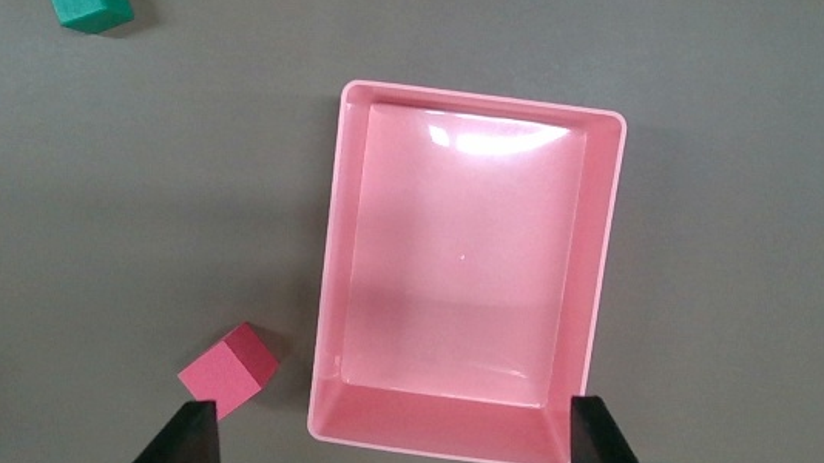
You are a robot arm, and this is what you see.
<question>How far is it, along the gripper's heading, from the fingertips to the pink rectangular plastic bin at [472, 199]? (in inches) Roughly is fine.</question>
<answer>That'd be 17 inches.</answer>
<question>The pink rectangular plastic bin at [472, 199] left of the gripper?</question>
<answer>No</answer>
